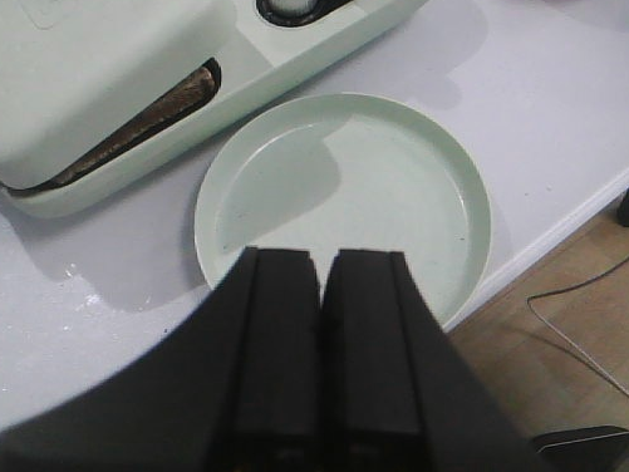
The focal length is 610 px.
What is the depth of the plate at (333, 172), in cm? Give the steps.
Physical span: about 18.2 cm
Edges: (205, 176), (490, 224)
Span in pixels = sqrt((490 - 205)^2 + (224 - 176)^2) = 289 px
Distance = focal length * physical span / span in pixels = 610 * 18.2 / 289 = 38.4 cm
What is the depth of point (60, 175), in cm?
35.1
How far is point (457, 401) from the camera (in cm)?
7.5
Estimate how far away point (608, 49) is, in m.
0.47
